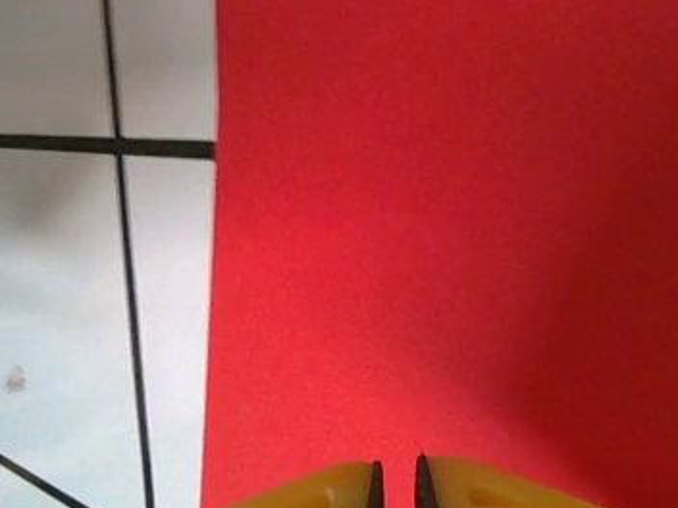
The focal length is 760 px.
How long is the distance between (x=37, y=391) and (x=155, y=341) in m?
0.065

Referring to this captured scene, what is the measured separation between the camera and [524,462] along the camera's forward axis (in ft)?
0.374

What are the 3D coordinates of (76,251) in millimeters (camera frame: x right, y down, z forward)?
(-65, -1, 193)

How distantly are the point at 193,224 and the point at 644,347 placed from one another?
0.308 ft

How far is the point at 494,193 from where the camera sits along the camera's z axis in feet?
0.357

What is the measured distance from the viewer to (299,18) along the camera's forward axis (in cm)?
12.8

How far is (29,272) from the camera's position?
8.34 inches

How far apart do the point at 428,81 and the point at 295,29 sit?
0.029 m

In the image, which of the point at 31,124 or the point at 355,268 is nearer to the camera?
the point at 355,268

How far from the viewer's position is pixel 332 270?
13.4 centimetres

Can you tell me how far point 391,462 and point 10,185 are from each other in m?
0.137

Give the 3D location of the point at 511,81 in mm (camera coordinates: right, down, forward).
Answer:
(24, -24, 104)

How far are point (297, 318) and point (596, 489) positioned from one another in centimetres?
6.0

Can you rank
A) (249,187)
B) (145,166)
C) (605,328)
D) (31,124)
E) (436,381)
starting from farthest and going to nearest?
(31,124) > (145,166) > (249,187) > (436,381) > (605,328)

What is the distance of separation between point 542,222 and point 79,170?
0.122m

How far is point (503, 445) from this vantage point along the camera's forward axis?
0.381 feet

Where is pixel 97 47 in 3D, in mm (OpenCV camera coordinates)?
(-54, -46, 170)

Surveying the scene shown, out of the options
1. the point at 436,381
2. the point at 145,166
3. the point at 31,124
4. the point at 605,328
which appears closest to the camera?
the point at 605,328

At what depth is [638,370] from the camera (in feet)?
0.325

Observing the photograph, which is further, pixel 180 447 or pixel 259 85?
pixel 180 447

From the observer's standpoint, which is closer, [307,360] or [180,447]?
[307,360]

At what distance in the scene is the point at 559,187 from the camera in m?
0.102

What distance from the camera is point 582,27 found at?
0.095 meters
